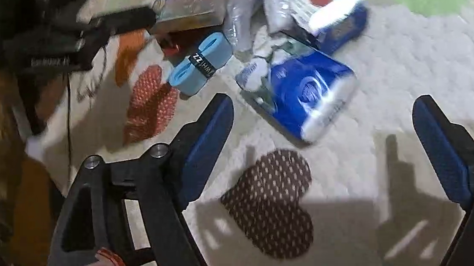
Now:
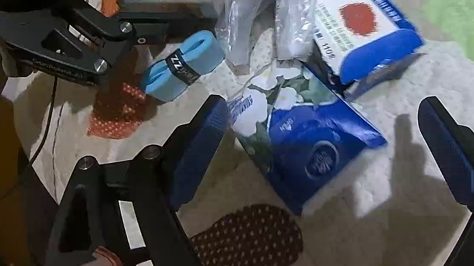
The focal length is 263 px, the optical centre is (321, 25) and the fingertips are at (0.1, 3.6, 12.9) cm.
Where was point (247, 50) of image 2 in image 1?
[249, 40]
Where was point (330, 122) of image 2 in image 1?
[311, 66]
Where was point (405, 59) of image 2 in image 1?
[360, 18]
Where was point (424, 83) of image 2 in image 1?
[381, 35]
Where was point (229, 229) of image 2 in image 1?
[252, 178]
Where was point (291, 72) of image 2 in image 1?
[280, 41]
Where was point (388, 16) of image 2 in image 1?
out of view
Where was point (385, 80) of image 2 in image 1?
[350, 38]
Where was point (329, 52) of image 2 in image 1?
[302, 20]
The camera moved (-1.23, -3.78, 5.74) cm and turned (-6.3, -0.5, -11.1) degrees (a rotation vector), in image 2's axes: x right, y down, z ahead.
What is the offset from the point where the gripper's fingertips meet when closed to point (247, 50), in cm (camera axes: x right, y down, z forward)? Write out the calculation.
Match in image 1: (249, 40)
Lens distortion: small
Corrected for the turn = (249, 40) rotated by (6.3, 0.5, 11.1) degrees = (253, -3)
Parallax in y = -3 - 50 = -53 px
Pixels from centre = -3 - 25 = -28 px
Depth = (focal length · move down - pixels from centre · move ahead) / parallax = (263 · (-3.78) - (-28) · 5.74) / (-53) = (-994.14 - (-160.72)) / (-53) = -833.42 / (-53) = 15.7 cm
Right of the camera ≈ -4.6 cm
Down from the camera ≈ 1.6 cm
From the fingertips = (right, down, depth) - fingertips = (-4.6, 1.6, 15.7) - (0.1, 3.6, 12.9) = (-4.7, -2.0, 2.8) cm
Between the fingers? no
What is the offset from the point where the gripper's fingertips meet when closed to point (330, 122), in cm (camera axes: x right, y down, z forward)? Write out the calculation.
Match in image 1: (311, 66)
Lens distortion: small
Corrected for the turn = (311, 66) rotated by (6.3, 0.5, 11.1) degrees = (309, 34)
Parallax in y = 34 - 122 = -88 px
Pixels from centre = 34 - 25 = 9 px
Depth = (focal length · move down - pixels from centre · move ahead) / parallax = (263 · (-3.78) - 9 · 5.74) / (-88) = (-994.14 - 51.66) / (-88) = -1045.8 / (-88) = 11.9 cm
Right of the camera ≈ 0.4 cm
Down from the camera ≈ 4.7 cm
From the fingertips = (right, down, depth) - fingertips = (0.4, 4.7, 11.9) - (0.1, 3.6, 12.9) = (0.3, 1.1, -1.0) cm
Between the fingers? yes
